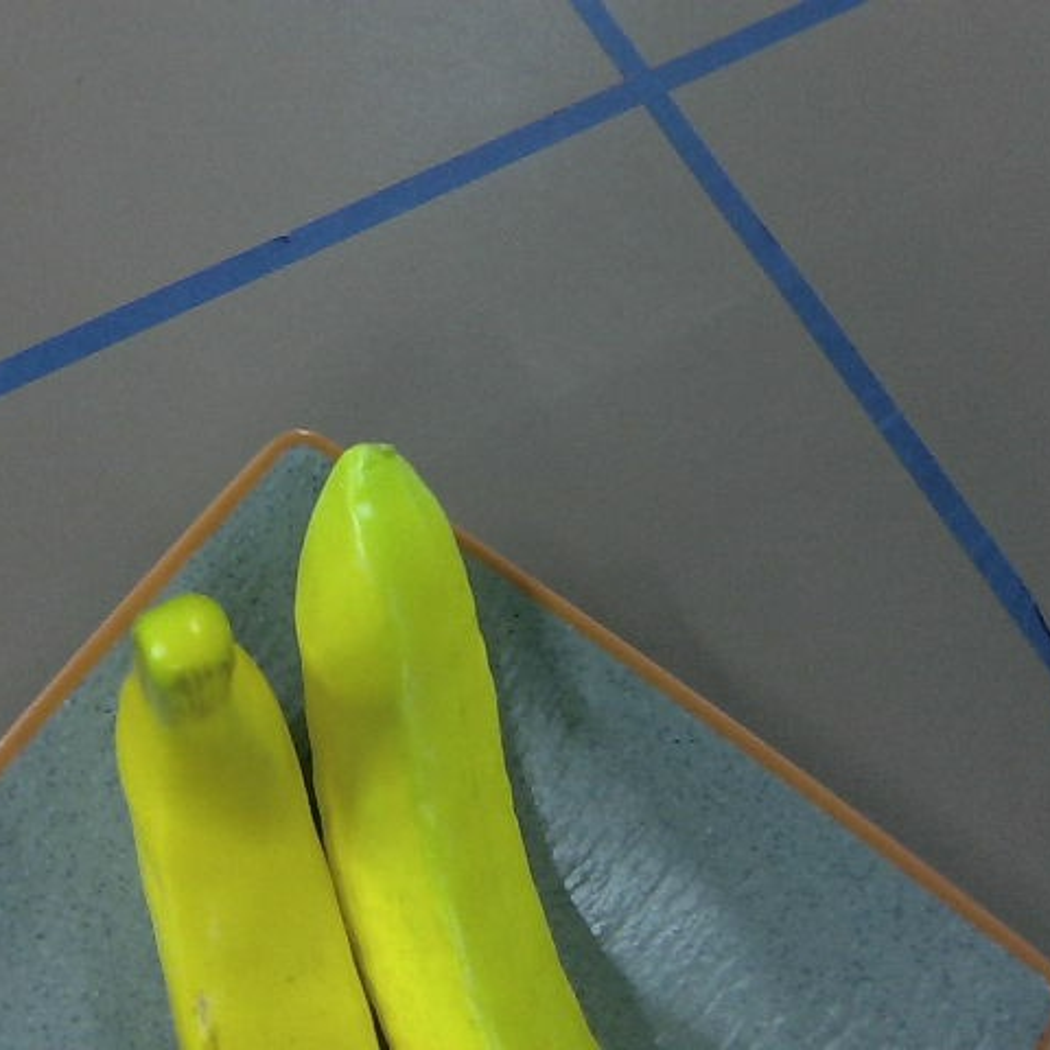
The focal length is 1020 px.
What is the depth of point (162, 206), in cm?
31.3
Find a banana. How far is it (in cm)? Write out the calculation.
Position in the image: (421, 832)
Edges: (316, 791), (500, 740)
Span in pixels = sqrt((500 - 316)^2 + (791 - 740)^2) = 191 px
Real span: about 3.8 cm
Depth = focal length * real span / span in pixels = 1020 * 3.8 / 191 = 20.3 cm
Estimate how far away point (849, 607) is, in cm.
29.9
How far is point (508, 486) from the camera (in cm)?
29.9
